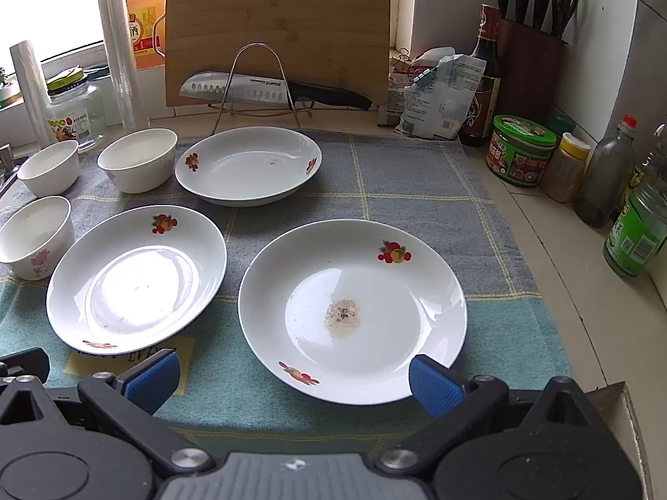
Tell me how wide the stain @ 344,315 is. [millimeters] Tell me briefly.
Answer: About 29mm across.
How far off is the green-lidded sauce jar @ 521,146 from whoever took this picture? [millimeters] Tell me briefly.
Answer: The depth is 399mm.
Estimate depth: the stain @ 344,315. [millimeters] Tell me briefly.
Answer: Estimated at 293mm.
